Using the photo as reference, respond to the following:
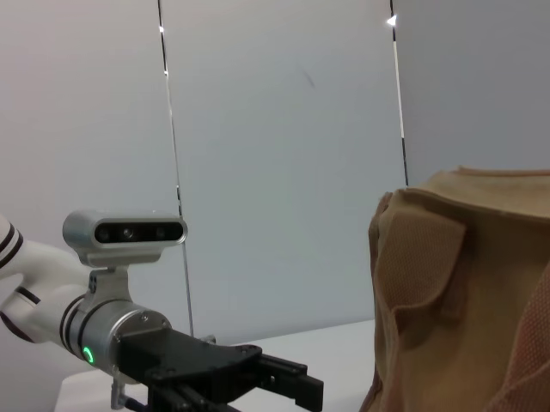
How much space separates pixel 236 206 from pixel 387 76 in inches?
13.91

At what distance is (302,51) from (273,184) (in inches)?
9.07

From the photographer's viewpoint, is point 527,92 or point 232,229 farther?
point 232,229

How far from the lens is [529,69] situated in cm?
64.6

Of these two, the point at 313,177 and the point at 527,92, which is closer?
the point at 527,92

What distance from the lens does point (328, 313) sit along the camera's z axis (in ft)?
3.080

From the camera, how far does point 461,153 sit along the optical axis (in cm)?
79.8

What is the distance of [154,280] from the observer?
84.9 cm

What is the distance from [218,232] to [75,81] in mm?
322

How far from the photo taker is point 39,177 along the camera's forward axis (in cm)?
78.9

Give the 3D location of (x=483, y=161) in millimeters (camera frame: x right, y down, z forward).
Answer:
(291, -65, 753)

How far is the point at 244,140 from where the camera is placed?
0.873 meters

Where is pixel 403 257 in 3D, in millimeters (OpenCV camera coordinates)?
(90, 36, 381)

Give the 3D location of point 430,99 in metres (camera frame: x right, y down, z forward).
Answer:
(0.244, -0.177, 0.854)

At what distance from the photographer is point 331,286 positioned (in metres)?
0.936

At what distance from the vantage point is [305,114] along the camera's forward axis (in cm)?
89.8

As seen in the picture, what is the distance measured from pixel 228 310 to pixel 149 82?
39.6cm

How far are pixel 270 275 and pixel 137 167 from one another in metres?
0.286

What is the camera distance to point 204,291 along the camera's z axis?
875mm

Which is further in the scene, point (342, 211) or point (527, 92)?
point (342, 211)

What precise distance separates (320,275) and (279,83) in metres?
0.342
